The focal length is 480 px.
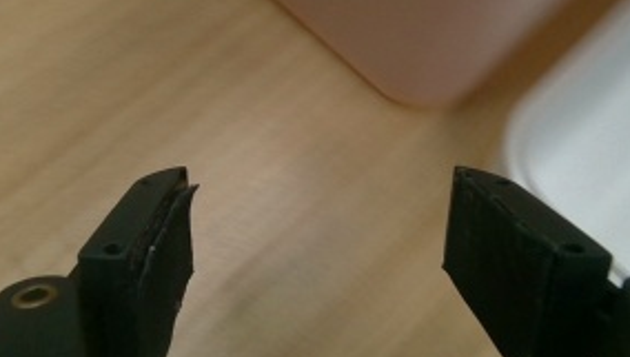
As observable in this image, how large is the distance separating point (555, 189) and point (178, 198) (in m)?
0.135

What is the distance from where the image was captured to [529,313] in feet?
0.255

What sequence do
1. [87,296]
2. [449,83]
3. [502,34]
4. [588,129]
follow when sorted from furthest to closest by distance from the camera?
[588,129], [449,83], [502,34], [87,296]

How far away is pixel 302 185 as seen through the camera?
16.6cm

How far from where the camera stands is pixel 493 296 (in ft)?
0.288

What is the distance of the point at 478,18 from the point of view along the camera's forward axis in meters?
0.131

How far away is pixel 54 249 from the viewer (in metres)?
0.152

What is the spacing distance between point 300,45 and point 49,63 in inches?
3.74

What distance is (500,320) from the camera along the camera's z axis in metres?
0.086

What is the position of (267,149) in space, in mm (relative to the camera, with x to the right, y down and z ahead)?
(-17, -10, 169)

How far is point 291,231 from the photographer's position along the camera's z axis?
0.160m

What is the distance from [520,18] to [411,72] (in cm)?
3.7

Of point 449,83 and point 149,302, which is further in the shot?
point 449,83

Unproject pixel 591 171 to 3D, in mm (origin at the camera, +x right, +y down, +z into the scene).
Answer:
(95, -2, 175)

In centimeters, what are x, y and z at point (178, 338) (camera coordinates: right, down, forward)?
(-4.3, 5.0, 14.7)

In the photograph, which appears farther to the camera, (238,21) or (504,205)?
(238,21)

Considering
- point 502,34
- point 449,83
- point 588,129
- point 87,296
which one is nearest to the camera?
point 87,296

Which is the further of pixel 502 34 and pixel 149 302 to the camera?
pixel 502 34

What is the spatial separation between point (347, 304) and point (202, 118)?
81 mm

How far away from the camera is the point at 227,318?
15.0 cm

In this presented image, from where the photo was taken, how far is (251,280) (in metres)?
0.154

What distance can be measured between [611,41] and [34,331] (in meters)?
0.214

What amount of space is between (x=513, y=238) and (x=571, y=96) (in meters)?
0.126
